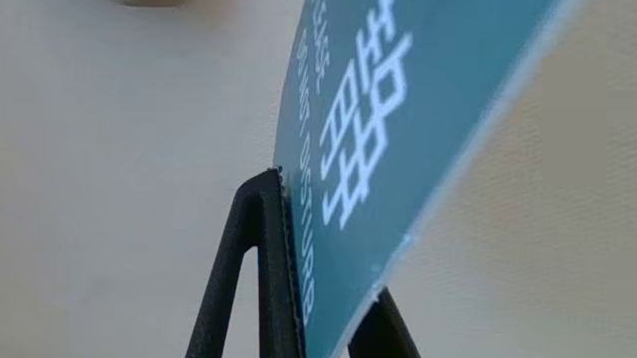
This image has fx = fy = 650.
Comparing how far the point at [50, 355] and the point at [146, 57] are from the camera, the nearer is the point at [146, 57].
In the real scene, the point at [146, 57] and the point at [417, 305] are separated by 106 mm, point to point.
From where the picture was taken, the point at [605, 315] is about 155 mm away.
